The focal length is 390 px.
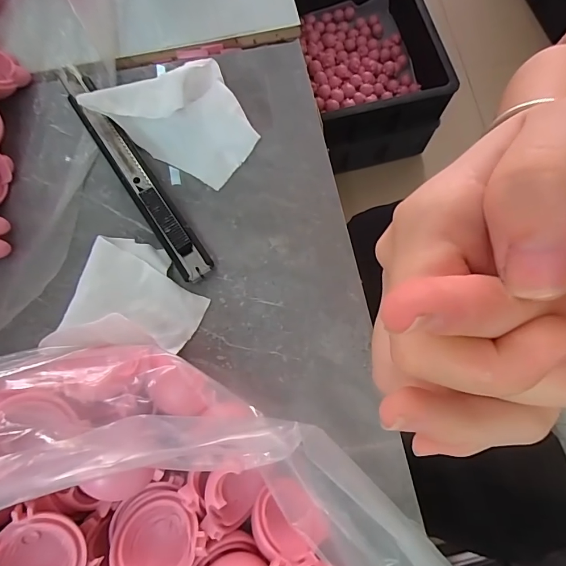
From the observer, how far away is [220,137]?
0.187 metres

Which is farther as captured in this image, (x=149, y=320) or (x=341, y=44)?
(x=341, y=44)

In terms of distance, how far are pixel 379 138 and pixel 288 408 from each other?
89.7 centimetres

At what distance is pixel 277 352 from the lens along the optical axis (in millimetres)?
172

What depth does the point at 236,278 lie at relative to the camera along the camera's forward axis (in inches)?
7.12

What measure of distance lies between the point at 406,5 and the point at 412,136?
1.136ft

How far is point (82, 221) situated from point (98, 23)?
11.0 centimetres

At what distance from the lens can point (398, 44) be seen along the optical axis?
985mm

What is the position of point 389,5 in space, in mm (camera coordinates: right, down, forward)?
(275, -716, 1000)

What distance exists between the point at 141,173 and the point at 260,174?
2.26 inches

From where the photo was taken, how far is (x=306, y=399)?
0.167 meters

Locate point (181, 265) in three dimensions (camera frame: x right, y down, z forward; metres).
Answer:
(-0.045, -0.008, 0.173)

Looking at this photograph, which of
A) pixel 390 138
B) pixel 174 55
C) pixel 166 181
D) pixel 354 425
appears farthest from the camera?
pixel 390 138

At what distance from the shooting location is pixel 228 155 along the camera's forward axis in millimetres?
189

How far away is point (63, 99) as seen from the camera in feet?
0.659

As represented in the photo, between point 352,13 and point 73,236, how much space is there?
1.104 meters

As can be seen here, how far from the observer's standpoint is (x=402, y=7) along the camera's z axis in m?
1.007

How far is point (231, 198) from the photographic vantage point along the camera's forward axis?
191 mm

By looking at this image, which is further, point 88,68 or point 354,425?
point 88,68

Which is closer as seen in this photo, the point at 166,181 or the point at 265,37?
the point at 166,181

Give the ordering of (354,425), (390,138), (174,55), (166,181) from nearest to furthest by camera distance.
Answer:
(354,425)
(166,181)
(174,55)
(390,138)

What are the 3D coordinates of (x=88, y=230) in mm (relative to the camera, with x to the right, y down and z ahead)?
(-94, -26, 188)

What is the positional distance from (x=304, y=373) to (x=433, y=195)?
97mm
